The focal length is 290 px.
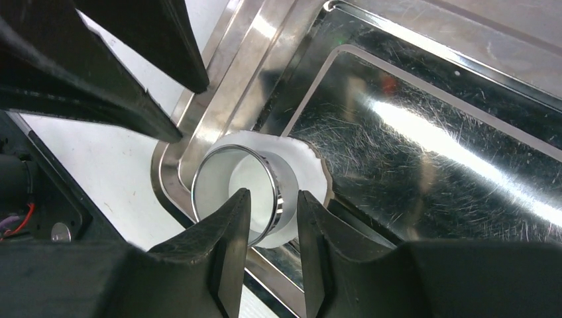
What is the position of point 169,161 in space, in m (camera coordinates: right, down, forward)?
(-0.091, 0.002, 0.239)

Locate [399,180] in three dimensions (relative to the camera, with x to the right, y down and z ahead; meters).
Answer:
(0.073, 0.013, 0.173)

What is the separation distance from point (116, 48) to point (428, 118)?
0.882 feet

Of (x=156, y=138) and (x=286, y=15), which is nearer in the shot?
(x=156, y=138)

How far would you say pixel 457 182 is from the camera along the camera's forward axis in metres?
0.161

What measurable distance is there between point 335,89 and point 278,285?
0.141 meters

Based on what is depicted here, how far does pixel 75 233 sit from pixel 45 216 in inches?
1.97

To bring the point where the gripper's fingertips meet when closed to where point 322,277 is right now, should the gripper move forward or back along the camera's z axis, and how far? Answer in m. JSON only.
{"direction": "back", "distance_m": 0.081}

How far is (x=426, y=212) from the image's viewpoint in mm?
167

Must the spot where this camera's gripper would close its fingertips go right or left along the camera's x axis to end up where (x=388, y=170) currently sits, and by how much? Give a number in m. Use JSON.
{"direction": "right", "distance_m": 0.070}

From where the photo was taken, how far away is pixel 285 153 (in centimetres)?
19.4

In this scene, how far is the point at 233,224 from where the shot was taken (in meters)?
0.095

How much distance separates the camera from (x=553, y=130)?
5.71 inches

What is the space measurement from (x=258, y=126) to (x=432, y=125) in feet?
0.371

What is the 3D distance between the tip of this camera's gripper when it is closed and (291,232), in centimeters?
5.4

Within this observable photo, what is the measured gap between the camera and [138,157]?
25.6 centimetres

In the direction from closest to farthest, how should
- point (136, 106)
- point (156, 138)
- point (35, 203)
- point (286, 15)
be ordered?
point (136, 106) → point (156, 138) → point (286, 15) → point (35, 203)

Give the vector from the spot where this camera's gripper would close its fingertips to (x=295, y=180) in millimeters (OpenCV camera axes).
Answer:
(14, -4, 38)

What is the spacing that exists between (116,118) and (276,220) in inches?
3.80

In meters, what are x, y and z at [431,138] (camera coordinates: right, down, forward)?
(0.089, -0.012, 0.167)

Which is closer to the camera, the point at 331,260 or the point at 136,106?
the point at 331,260

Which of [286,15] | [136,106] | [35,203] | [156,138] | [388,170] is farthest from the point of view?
[35,203]

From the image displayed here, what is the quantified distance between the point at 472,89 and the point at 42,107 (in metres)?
0.208

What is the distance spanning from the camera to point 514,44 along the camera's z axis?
151 mm

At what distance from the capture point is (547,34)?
14.6 centimetres

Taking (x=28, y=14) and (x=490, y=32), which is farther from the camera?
(x=490, y=32)

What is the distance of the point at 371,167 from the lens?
0.588 ft
